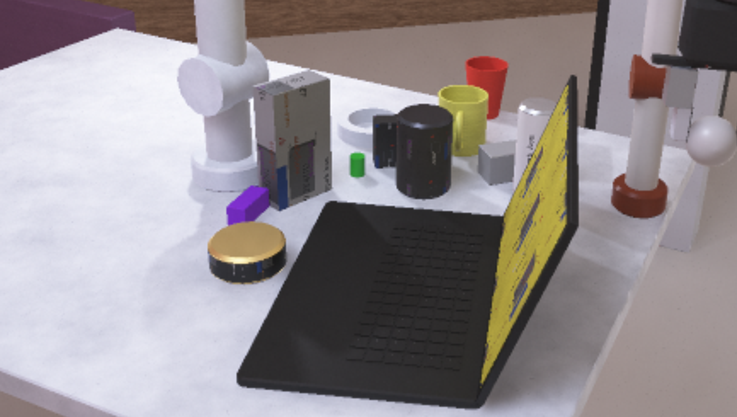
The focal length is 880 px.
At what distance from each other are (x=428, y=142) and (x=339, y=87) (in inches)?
16.75

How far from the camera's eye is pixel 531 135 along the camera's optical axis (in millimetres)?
1118

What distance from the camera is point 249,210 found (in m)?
1.12

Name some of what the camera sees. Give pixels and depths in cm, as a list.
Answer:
- cup (487, 79): 136.0 cm
- box (293, 137): 112.5 cm
- mug (465, 116): 125.7 cm
- ball (712, 142): 67.7 cm

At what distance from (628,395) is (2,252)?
146.8cm

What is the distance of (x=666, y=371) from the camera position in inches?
83.85

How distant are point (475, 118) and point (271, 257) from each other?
40.3cm

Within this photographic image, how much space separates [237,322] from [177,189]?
311 millimetres

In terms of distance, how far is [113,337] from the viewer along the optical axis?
3.103ft

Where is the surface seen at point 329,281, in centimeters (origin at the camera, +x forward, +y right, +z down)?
(100.0, -4.1, 8.0)

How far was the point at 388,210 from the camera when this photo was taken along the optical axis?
1.13m

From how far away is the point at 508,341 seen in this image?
0.79 meters

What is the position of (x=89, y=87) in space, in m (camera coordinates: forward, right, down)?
(1.519, -0.451, -0.200)

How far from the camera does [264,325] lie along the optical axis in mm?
935

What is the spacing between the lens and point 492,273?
100.6 cm
